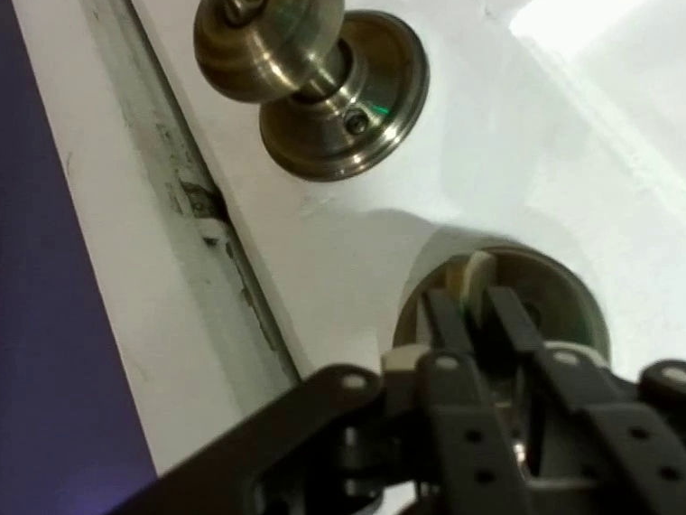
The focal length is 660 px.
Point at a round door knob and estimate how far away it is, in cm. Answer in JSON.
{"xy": [269, 15], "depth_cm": 19.1}
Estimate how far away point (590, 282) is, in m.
0.187
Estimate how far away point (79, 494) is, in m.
0.247
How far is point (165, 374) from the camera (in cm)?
22.0
